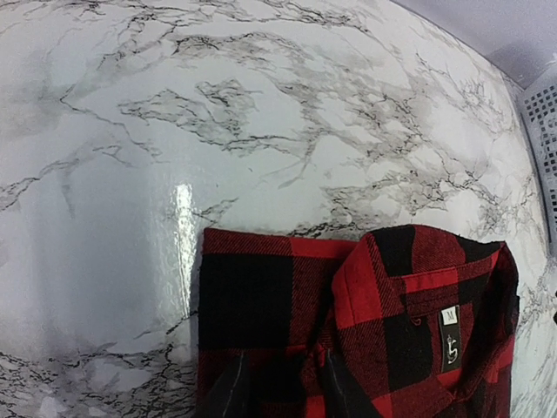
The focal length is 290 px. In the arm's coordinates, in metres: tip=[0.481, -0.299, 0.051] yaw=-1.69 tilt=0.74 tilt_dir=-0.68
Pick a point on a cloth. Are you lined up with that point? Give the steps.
Cloth: pixel (283, 300)
Spot straight below the gripper: (264, 352)
Error right in the picture ≈ 0.008 m
Error up in the picture ≈ 0.022 m
Picture right, in the arm's axes = (cos(yaw), sin(yaw)) = (cos(-1.69), sin(-1.69)) = (-0.119, -0.993)
Picture up, in the arm's axes = (-sin(yaw), cos(yaw)) = (0.993, -0.119)
Move = error right × picture right + error up × picture up = 0.008 × (-0.119, -0.993) + 0.022 × (0.993, -0.119) = (0.021, -0.011) m
Target = tip + move = (0.481, -0.299) + (0.021, -0.011) = (0.502, -0.310) m
Distance to move = √(0.021² + (-0.011)²) = 0.024 m
Lined up (within 0.02 m)? 0.024 ≥ 0.02, so no
